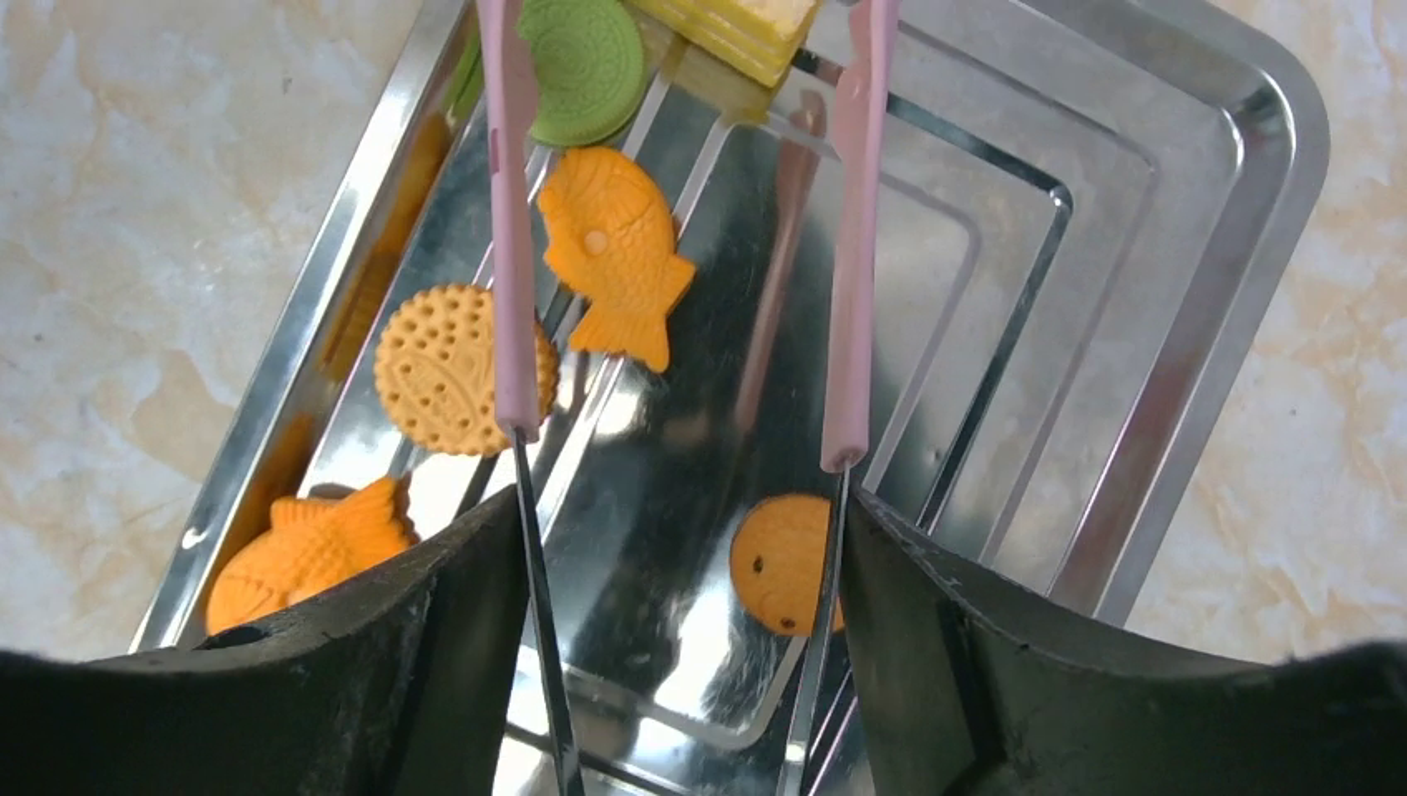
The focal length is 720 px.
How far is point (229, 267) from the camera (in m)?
0.203
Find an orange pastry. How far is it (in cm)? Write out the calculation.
Position in the image: (613, 261)
Edges: (585, 148), (650, 368)
Span in pixels = sqrt((650 - 585)**2 + (368 - 148)**2) = 229 px
Actual span ~ 6.2 cm
Depth = focal length * actual span / span in pixels = 720 * 6.2 / 229 = 19.5 cm
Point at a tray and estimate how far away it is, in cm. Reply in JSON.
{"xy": [1105, 141], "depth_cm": 21.9}
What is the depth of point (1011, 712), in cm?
6.8
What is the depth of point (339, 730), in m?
0.066
